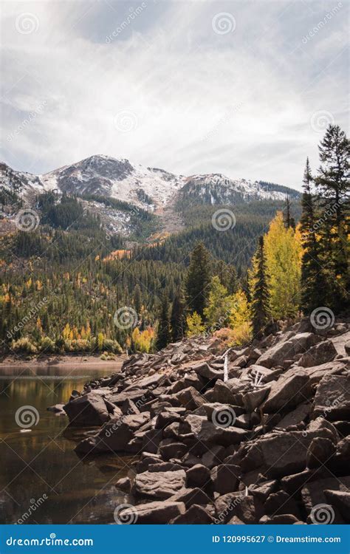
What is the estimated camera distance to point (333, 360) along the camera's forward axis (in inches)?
646

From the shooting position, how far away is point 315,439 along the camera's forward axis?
10.8 metres

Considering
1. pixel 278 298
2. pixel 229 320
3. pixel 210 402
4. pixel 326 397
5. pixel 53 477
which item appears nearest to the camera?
pixel 326 397

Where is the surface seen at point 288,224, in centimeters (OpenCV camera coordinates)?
(1814, -845, 6494)

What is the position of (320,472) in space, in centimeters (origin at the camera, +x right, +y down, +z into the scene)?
(380, 509, 1057)

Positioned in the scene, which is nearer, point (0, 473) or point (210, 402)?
point (0, 473)

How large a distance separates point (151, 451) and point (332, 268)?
22311 mm

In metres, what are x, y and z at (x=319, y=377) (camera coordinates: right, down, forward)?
(5.38, 3.76, 15.13)

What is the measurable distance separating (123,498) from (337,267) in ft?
86.3

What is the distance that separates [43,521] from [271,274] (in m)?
36.1

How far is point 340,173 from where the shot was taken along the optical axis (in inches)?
1373

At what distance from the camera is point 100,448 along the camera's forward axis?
19719mm

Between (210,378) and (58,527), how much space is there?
41.5 ft

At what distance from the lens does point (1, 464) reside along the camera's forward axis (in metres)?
17.2

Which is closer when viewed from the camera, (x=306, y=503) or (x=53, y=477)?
(x=306, y=503)

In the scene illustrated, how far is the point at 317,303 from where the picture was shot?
3152 cm

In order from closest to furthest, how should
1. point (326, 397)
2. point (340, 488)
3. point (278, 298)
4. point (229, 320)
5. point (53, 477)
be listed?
point (340, 488), point (326, 397), point (53, 477), point (278, 298), point (229, 320)

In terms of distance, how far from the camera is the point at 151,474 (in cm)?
1428

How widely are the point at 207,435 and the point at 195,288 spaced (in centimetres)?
6130

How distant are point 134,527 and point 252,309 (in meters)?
32.6

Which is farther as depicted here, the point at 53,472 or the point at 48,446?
the point at 48,446

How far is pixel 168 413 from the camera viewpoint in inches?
750

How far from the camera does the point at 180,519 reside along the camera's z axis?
10.6 meters
